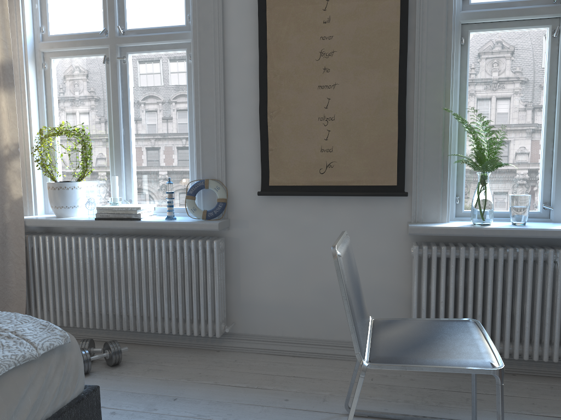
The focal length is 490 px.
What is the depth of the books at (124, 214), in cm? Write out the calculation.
Endpoints: (95, 213), (153, 213)
True size ≈ 33.1 cm
Size in the image = 153 - 95 = 58 px
Depth = focal length * true size / size in the image = 490 * 33.1 / 58 = 279.6 cm
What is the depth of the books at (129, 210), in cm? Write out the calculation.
Endpoints: (96, 209), (154, 209)
True size ≈ 33.6 cm
Size in the image = 154 - 96 = 58 px
Depth = focal length * true size / size in the image = 490 * 33.6 / 58 = 283.9 cm
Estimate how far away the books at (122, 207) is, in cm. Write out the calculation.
Endpoints: (96, 206), (154, 207)
True size ≈ 33.5 cm
Size in the image = sqrt((154 - 96)^2 + (207 - 206)^2) = 58 px
Depth = focal length * true size / size in the image = 490 * 33.5 / 58 = 283.0 cm
